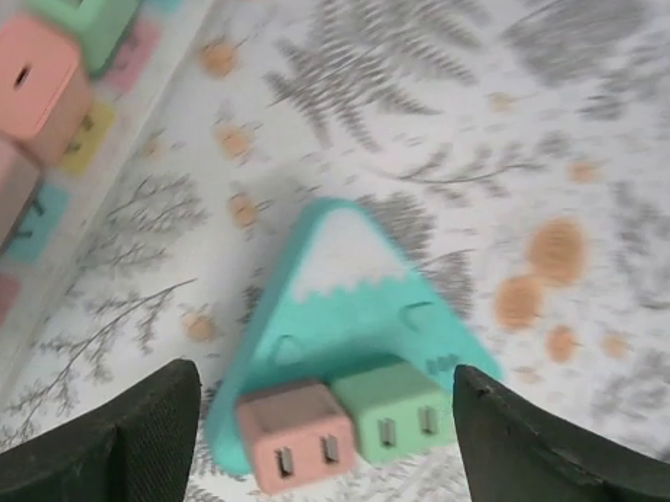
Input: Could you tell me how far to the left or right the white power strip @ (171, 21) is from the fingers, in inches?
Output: 2.8 inches left or so.
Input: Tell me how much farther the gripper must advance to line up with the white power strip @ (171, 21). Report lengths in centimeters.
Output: About 17.7 centimeters along the axis.
